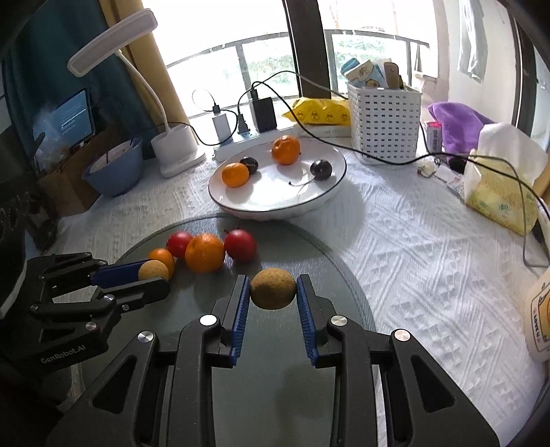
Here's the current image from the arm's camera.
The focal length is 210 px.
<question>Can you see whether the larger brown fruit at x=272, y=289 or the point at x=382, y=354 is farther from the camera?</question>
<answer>larger brown fruit at x=272, y=289</answer>
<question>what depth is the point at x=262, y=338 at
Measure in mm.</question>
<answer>143</answer>
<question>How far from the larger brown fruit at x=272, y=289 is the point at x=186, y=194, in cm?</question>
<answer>26.2</answer>
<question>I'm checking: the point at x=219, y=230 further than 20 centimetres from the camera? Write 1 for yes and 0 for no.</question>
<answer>1</answer>
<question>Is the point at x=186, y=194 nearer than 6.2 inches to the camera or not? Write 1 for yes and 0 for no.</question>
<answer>0</answer>
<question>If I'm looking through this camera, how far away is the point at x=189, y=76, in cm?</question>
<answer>149.3</answer>
